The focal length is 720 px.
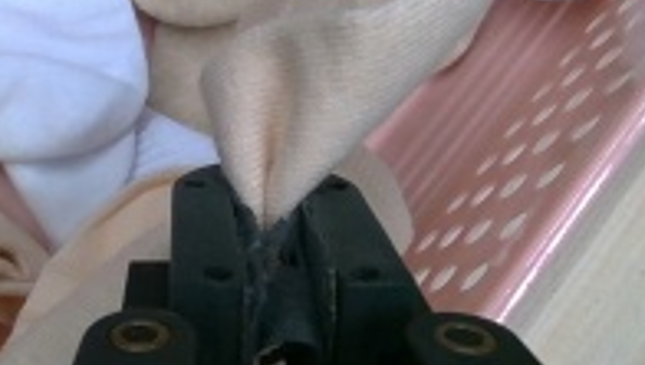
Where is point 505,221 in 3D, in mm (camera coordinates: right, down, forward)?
(42, 9, 176)

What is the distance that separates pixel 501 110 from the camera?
9.73 inches

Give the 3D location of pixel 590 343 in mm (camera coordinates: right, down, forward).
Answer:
(85, 52, 248)

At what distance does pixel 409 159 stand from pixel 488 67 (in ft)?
0.139

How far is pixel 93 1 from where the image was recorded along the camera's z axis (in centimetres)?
21.2

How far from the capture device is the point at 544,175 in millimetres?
179

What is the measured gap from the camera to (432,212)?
235 millimetres

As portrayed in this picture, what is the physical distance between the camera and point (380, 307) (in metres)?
0.082

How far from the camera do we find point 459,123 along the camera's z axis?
0.248 metres

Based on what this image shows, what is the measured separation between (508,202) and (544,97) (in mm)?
55

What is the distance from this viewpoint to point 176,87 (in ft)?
0.724

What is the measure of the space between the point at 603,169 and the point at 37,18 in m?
0.159

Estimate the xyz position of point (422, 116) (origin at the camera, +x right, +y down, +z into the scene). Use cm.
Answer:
(3.2, -2.2, 24.5)

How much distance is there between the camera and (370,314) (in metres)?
0.082

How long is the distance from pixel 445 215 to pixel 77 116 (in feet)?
0.365

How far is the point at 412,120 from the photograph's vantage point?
24.5 cm
